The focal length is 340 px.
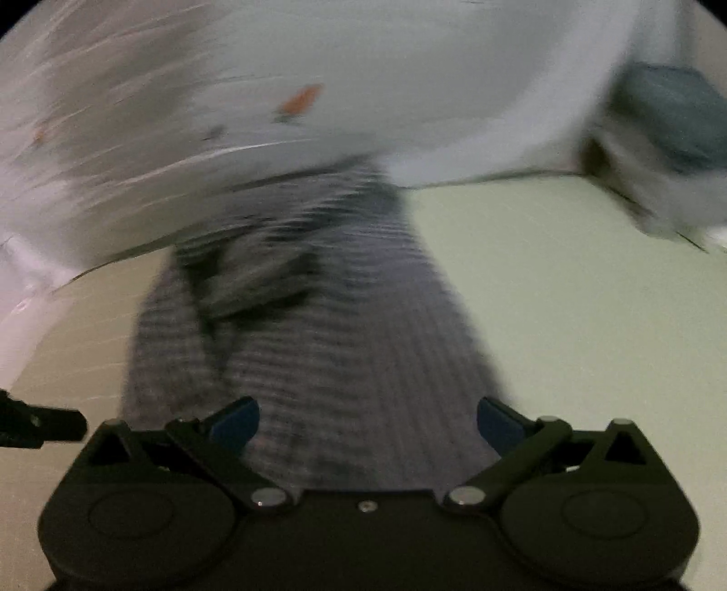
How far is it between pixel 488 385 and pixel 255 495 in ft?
0.622

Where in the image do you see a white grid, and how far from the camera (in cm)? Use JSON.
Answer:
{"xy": [567, 319], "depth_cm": 25.0}

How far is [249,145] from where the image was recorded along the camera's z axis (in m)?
0.374

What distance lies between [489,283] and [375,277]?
10.5 cm

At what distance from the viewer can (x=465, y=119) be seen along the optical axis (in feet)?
1.303

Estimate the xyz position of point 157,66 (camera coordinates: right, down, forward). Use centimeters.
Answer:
(-26.1, -30.7, 26.4)

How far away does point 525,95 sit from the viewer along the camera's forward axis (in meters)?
0.372

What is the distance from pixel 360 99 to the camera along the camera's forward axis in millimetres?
353

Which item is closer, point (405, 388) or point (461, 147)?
point (405, 388)

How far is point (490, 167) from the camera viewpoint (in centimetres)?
46.2

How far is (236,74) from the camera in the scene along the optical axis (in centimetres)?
30.0

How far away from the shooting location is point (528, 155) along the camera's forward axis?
1.482 ft

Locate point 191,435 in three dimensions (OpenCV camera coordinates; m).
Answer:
(-0.046, 0.030, 0.074)

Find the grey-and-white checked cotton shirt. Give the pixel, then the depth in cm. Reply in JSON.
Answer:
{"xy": [317, 344], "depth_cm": 22.8}

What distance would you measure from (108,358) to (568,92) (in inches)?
28.24

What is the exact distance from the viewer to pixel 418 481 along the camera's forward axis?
0.170 meters

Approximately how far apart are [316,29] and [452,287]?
32.8 cm

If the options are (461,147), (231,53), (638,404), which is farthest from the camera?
(461,147)

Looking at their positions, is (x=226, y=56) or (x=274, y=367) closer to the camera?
(x=274, y=367)
